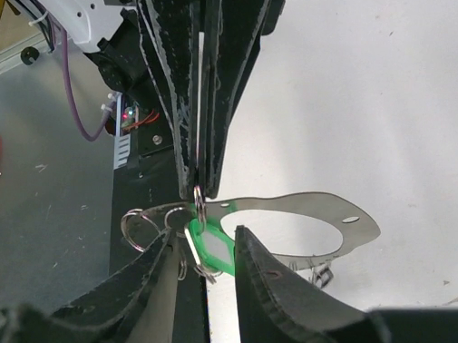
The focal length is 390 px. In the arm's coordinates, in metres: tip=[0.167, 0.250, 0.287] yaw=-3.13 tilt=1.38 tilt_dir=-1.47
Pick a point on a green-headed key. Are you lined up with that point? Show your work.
Green-headed key: at (217, 246)
Going straight down, the gripper lands at: (327, 329)
Error right in the image ~ -0.007 m
Error up in the image ~ 0.005 m
Image right, in the arm's axes = (cos(yaw), sin(yaw)) = (cos(-3.13), sin(-3.13)) = (-1.000, -0.012)
Image up, in the arm's axes = (-sin(yaw), cos(yaw)) = (0.012, -1.000)
Move = error right * image right + error up * image up = -0.007 * (-1.000, -0.012) + 0.005 * (0.012, -1.000) = (0.007, -0.005) m
Goal = tip + move = (0.167, 0.250) + (0.007, -0.005) = (0.174, 0.245) m
Length of the move = sqrt(0.007**2 + (-0.005)**2) = 0.009 m
Lined up (within 0.02 m)? 0.009 < 0.02, so yes
